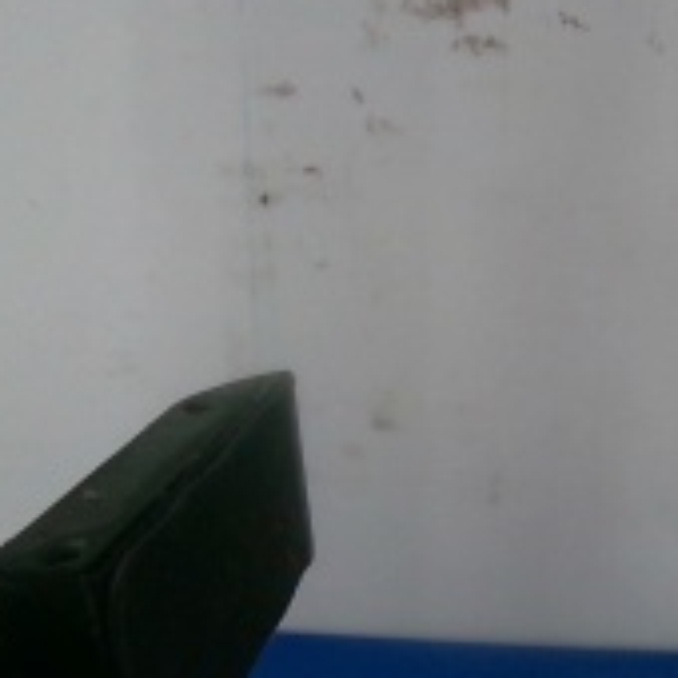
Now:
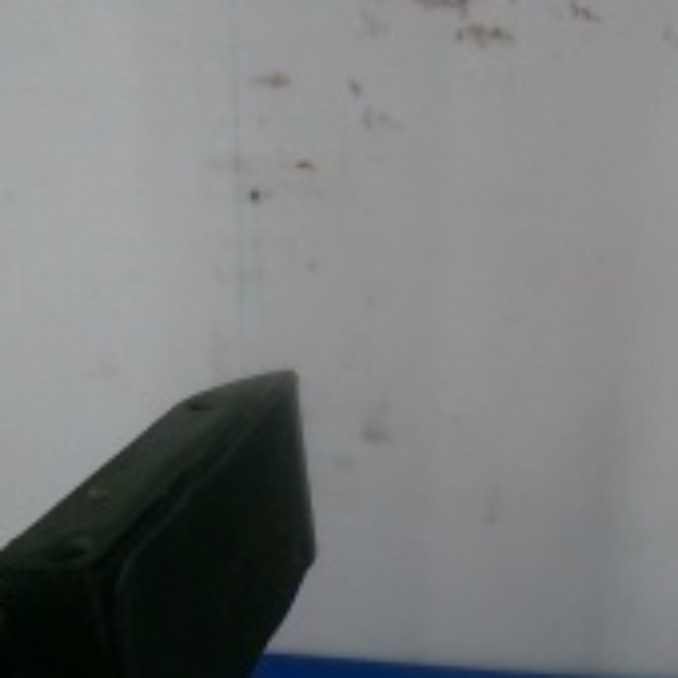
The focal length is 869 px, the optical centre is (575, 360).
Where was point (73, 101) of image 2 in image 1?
[91, 113]
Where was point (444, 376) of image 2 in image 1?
[447, 367]
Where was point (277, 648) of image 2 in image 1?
[287, 628]
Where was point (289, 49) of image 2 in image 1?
[294, 61]
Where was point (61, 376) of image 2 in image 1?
[84, 374]
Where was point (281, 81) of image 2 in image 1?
[287, 91]
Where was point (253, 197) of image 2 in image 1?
[263, 201]
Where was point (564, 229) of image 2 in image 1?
[557, 226]
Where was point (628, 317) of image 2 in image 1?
[619, 308]
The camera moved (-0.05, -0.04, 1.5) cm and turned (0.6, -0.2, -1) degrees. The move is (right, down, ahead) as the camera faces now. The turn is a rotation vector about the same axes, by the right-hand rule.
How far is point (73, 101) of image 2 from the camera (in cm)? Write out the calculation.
Match in image 1: (91, 113)
Lens distortion: small
Corrected for the turn = (91, 113) rotated by (-0.6, 0.2, 1) degrees = (101, 115)
Parallax in x = 101 - 73 = 28 px
Pixels from centre = 101 - 575 = -474 px
Depth = (focal length × move right - pixels from centre × move ahead) / parallax = (869 × (-0.05) - (-474) × 1.5) / 28 = (-43.45 - (-711)) / 28 = 667.55 / 28 = 23.8 cm
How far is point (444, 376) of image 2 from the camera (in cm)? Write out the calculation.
Match in image 1: (447, 367)
Lens distortion: small
Corrected for the turn = (447, 367) rotated by (-0.6, 0.2, 1) degrees = (450, 374)
Parallax in x = 450 - 444 = 6 px, too small to triangulate
Depth ≈ 25.3 cm
